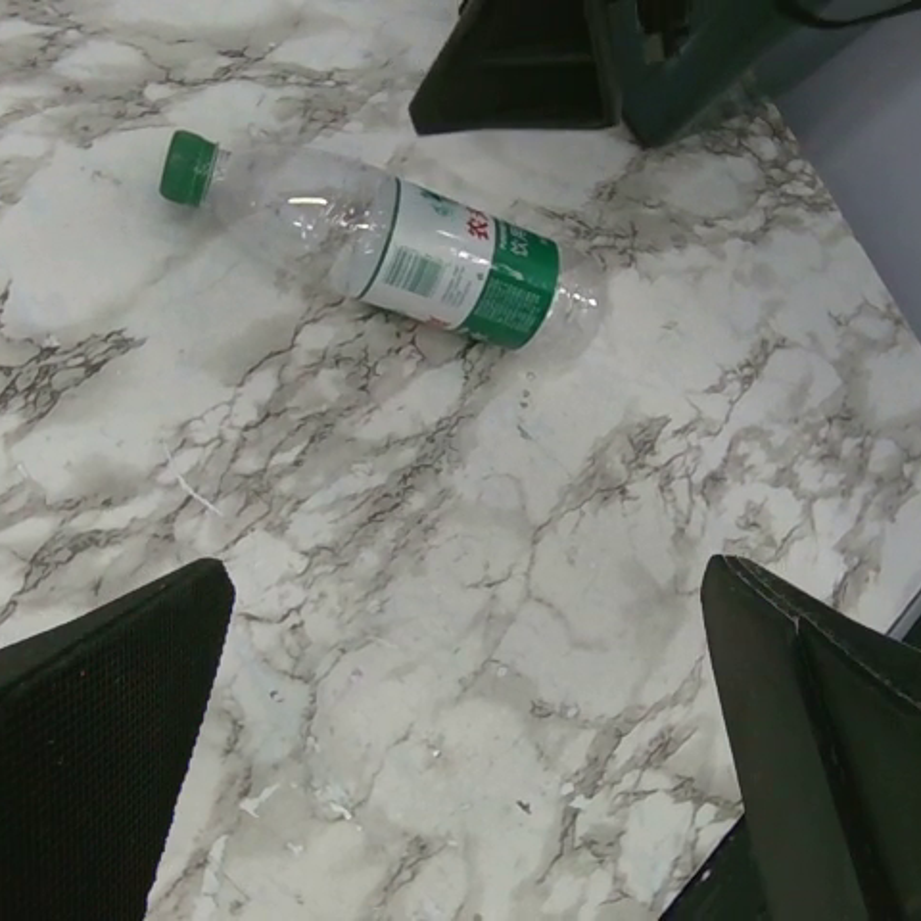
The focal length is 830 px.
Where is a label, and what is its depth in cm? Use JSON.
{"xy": [465, 273], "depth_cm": 40.8}
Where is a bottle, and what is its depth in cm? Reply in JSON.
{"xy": [415, 254], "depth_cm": 39.6}
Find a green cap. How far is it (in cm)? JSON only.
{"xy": [188, 162], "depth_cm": 36.8}
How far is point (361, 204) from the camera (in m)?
0.422
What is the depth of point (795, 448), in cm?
57.9
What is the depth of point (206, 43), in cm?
44.0
